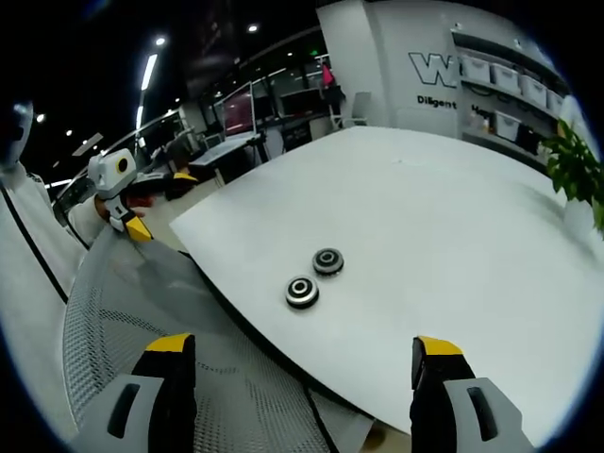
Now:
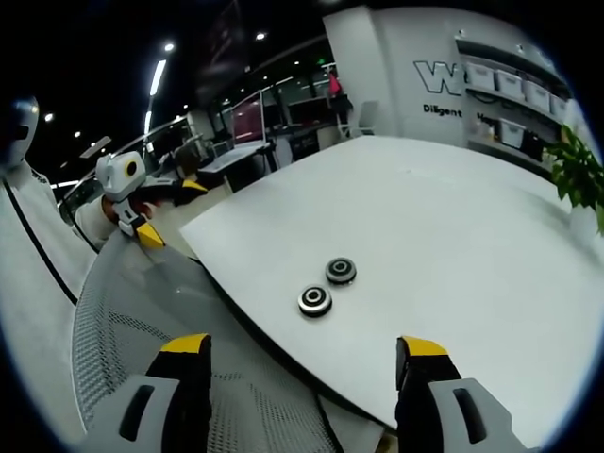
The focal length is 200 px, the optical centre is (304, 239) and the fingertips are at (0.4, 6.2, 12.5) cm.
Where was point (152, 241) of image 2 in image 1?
[141, 235]
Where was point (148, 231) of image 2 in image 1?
[137, 225]
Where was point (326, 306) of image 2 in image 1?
[313, 297]
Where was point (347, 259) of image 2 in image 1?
[335, 249]
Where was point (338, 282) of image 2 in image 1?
[325, 273]
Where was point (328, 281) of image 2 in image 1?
[315, 272]
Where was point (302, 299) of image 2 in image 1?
[288, 291]
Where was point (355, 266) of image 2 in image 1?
[342, 256]
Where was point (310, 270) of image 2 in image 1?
[297, 261]
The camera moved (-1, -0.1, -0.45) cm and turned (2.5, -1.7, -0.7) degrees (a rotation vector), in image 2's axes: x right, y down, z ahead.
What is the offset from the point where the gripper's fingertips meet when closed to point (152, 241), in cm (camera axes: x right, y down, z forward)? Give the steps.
Match in image 1: (141, 235)
Lens distortion: too large to triangulate
Depth ≈ 20.6 cm
Right of the camera ≈ -19.9 cm
Down from the camera ≈ 0.3 cm
From the fingertips = (right, down, depth) − fingertips = (-19.9, 0.3, 20.6) − (0.4, 6.2, 12.5) = (-20.3, -5.9, 8.1) cm
Between the fingers? no
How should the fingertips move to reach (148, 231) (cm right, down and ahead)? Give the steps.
Match in image 1: (137, 225)
Lens distortion: too large to triangulate
Depth ≈ 20.8 cm
Right of the camera ≈ -20.9 cm
Down from the camera ≈ -1.0 cm
From the fingertips = (right, down, depth) − fingertips = (-20.9, -1.0, 20.8) − (0.4, 6.2, 12.5) = (-21.3, -7.2, 8.3) cm
Between the fingers? no
